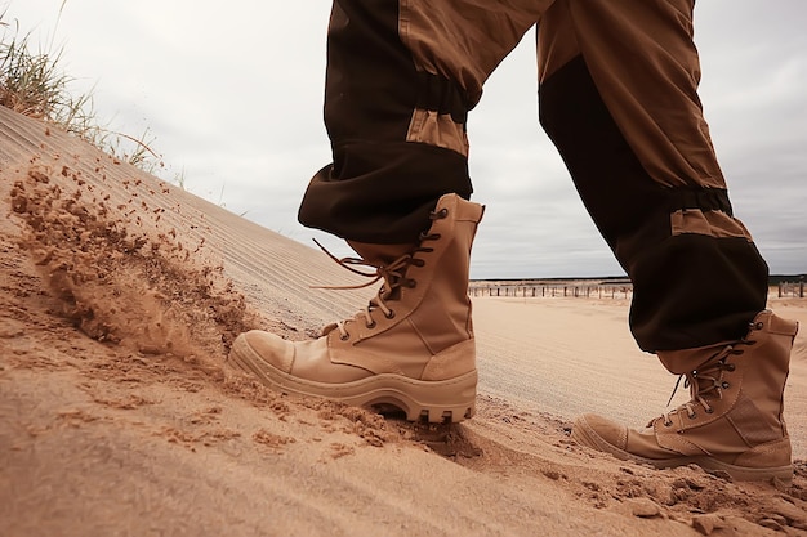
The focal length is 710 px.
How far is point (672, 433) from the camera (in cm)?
103.4
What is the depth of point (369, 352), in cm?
84.9
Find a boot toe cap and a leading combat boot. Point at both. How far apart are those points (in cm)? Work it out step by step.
Boot toe cap: pixel (263, 349), depth ≈ 85.5 cm
Leading combat boot: pixel (391, 331), depth ≈ 85.2 cm
Difference across the image ≈ 15.5 cm
Depth difference = 85.5 - 85.2 = 0.3 cm
Distance = √(difference across the image² + depth difference²) = √(15.5² + 0.3²) = 15.5 cm
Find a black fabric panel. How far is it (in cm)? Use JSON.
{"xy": [643, 232], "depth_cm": 101.8}
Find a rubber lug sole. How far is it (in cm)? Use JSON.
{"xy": [371, 390], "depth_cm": 83.4}
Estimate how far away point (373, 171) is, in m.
0.795
